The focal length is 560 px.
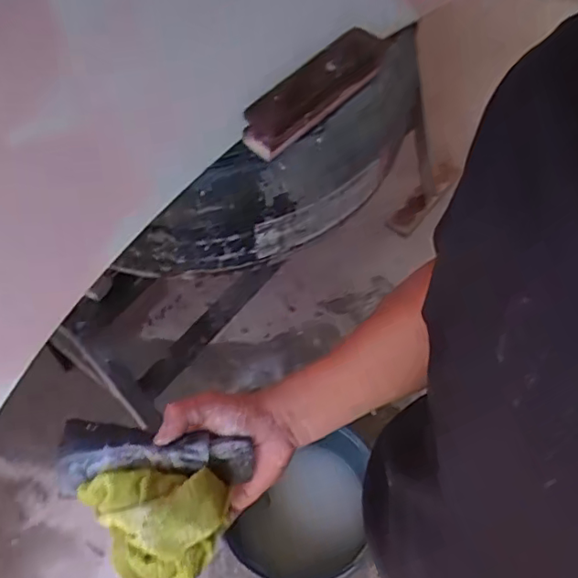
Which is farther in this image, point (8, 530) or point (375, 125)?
point (8, 530)

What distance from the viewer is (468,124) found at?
185.9 centimetres

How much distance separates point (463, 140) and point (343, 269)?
0.640 m

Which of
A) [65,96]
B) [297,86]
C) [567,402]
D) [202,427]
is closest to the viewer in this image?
[567,402]

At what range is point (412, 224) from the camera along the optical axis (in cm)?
175.0

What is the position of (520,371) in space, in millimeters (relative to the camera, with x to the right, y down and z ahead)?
(102, 37, 248)

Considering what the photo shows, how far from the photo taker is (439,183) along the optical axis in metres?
1.848

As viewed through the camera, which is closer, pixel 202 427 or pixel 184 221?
pixel 202 427

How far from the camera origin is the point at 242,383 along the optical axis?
4.952 ft

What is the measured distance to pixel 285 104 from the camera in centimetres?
75.4

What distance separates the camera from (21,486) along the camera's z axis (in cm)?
135.6

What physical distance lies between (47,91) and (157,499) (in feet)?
1.672

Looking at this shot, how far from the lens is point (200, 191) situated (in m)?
0.764

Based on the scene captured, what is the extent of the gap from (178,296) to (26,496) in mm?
639

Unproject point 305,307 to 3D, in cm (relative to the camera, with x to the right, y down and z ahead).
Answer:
(4.9, 5.5, 163.9)

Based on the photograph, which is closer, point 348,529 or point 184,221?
point 184,221

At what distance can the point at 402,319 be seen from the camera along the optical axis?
495mm

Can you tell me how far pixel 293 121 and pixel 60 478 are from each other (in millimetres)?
521

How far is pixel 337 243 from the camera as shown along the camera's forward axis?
163.3 cm

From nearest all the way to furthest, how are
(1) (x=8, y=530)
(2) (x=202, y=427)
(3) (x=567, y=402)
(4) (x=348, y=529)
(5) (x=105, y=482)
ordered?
(3) (x=567, y=402) → (5) (x=105, y=482) → (2) (x=202, y=427) → (4) (x=348, y=529) → (1) (x=8, y=530)

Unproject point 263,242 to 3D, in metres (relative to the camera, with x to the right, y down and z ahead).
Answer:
(-0.038, -0.070, 0.858)

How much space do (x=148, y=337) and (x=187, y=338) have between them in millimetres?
444

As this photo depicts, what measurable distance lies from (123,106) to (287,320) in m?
0.957
